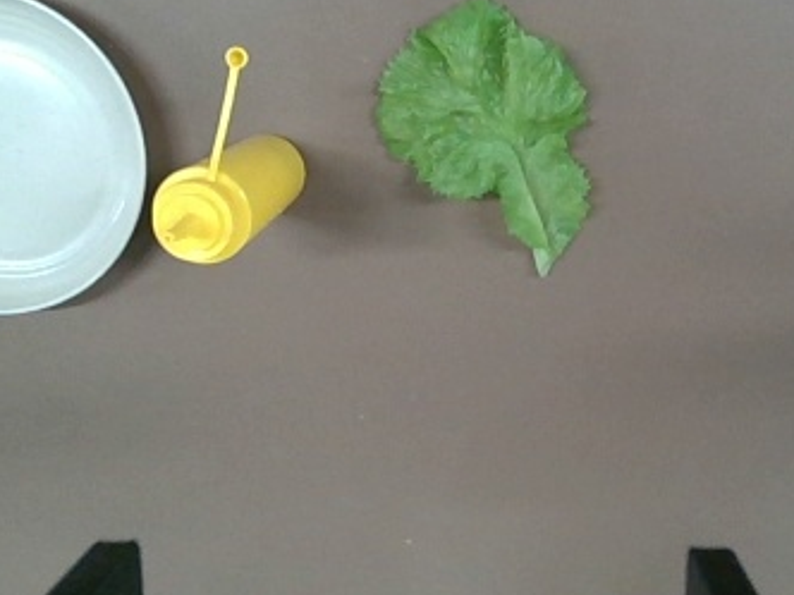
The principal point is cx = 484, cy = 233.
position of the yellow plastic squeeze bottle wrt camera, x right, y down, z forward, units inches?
(-4.9, -0.5, 16.8)
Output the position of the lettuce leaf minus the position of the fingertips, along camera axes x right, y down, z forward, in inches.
(0.4, -5.5, 15.4)
